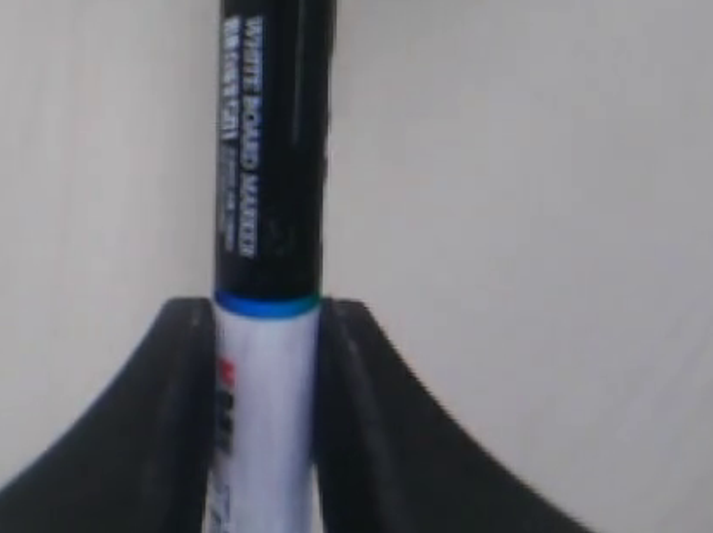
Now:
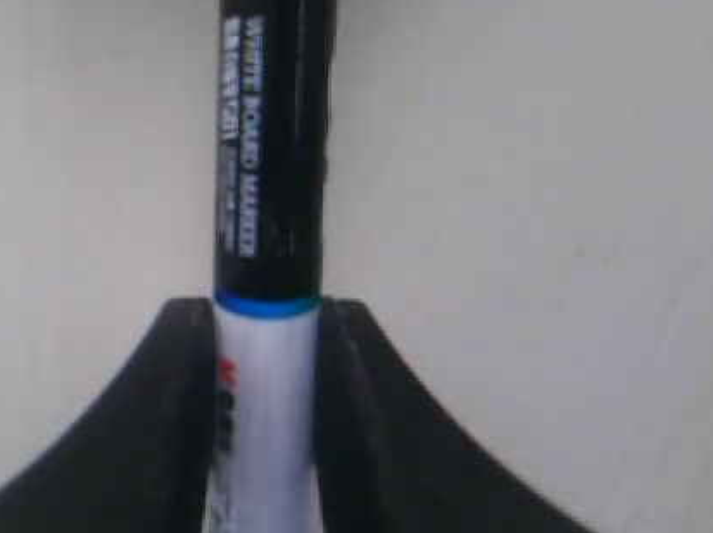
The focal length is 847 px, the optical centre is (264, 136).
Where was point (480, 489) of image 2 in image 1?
on the gripper
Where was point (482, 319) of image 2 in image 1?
[591, 171]
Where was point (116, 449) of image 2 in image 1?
on the gripper
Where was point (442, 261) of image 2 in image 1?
[561, 104]
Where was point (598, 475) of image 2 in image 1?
[684, 354]
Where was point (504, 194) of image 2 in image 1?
[631, 33]
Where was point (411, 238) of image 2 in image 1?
[535, 78]
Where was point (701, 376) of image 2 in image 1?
out of view
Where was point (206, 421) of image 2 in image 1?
on the gripper
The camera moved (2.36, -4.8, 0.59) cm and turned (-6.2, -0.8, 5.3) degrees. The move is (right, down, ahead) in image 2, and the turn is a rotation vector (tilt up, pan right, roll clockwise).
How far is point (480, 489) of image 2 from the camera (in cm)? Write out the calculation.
Match in image 1: it moves with the camera, so can't triangulate
Estimated depth ≈ 7.3 cm
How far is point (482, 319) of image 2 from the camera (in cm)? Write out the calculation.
Match in image 1: (591, 171)
Lens distortion: small
Without the rotation = (591, 171) rotated by (6.2, 0.8, -5.3) degrees = (603, 48)
Parallax in y = 48 - 319 = -271 px
Pixels from centre = 48 - 136 = -88 px
Depth = (focal length · move down - pixels from centre · move ahead) / parallax = (847 · (-4.8) - (-88) · 0.59) / (-271) = (-4065.6 - (-51.92)) / (-271) = -4013.68 / (-271) = 14.8 cm
